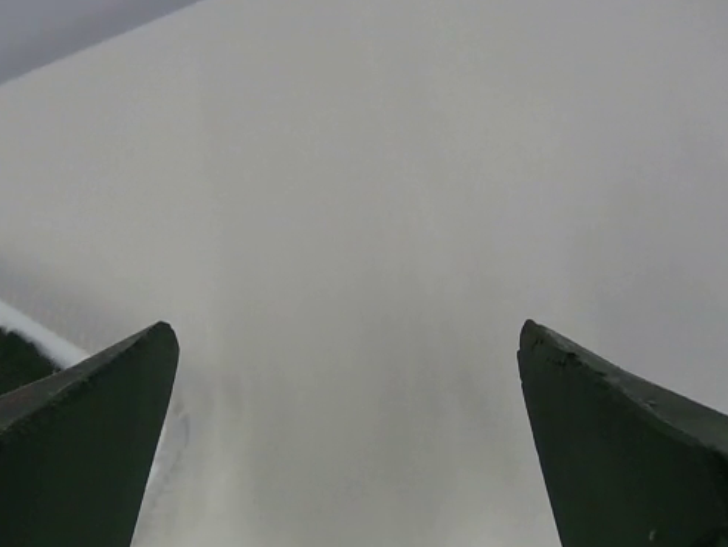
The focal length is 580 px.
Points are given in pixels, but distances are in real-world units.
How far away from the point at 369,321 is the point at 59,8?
38.5 cm

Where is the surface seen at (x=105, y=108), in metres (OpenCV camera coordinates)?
(-0.211, -0.135, 0.465)

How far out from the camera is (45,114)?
1.596 feet

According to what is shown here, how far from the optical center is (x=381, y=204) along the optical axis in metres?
0.36

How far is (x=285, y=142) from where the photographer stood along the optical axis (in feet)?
1.31

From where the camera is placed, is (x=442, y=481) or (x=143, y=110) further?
(x=143, y=110)

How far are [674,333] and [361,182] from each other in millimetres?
197

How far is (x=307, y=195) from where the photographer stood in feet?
1.24

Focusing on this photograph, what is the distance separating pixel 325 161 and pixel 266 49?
119mm

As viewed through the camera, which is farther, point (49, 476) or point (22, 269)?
point (22, 269)

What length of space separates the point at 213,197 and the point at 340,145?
96mm

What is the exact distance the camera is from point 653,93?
332mm

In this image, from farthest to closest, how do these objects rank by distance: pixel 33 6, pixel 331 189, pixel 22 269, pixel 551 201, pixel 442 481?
1. pixel 33 6
2. pixel 22 269
3. pixel 331 189
4. pixel 551 201
5. pixel 442 481

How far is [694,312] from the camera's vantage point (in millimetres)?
287

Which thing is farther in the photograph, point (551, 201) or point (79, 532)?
point (551, 201)

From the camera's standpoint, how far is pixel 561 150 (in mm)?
337

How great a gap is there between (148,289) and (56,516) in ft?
1.04

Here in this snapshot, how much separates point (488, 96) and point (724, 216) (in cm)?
15.2

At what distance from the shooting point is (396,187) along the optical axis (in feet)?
1.19

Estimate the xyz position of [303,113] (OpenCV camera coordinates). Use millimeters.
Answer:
(-43, -113, 403)

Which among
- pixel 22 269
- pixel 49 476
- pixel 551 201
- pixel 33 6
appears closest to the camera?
pixel 49 476

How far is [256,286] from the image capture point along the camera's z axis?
1.202 ft

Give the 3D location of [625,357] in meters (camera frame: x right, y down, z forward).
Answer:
(0.131, 0.042, 0.289)
